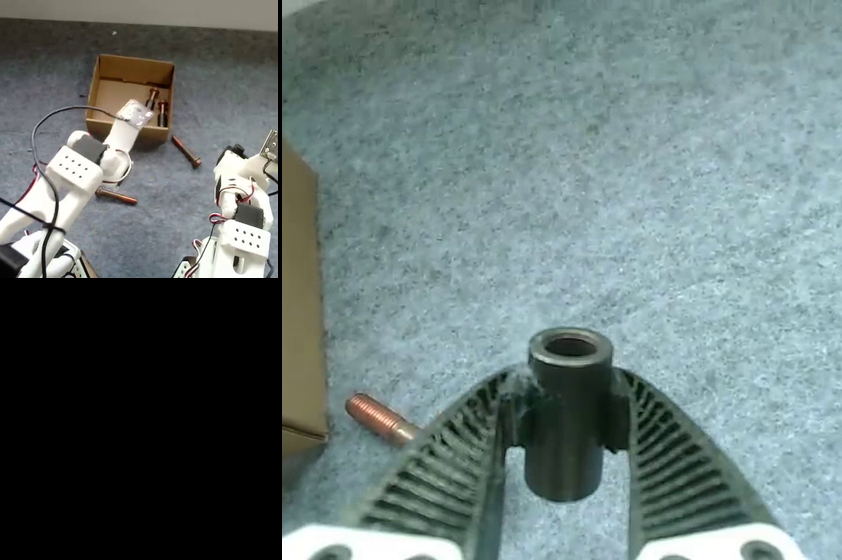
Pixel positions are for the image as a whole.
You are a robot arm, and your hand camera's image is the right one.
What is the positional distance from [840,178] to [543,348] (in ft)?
0.552

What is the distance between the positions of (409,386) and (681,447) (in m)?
0.151

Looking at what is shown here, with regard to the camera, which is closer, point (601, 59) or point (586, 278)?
point (586, 278)

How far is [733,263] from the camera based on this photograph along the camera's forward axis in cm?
21.0

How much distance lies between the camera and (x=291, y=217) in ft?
0.815

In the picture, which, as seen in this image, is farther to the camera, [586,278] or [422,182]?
[422,182]

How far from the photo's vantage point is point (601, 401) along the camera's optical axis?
0.115 meters

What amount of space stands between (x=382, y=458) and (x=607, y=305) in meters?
0.105

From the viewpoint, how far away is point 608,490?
18.3 centimetres

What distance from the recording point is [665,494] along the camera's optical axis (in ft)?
0.280

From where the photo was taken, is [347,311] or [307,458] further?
[347,311]

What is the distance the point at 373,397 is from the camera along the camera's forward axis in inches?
8.73

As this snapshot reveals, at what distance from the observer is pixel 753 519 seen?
0.078 meters

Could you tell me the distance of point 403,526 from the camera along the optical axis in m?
0.080

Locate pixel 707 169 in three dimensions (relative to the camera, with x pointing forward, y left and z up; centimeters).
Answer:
(23.4, -6.5, 5.0)

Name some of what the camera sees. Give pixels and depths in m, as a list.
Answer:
- upright sleeve (568,426): 0.114 m

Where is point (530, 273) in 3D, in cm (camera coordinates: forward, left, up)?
(23.1, 1.4, 0.3)

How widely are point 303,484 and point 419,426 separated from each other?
5.0cm
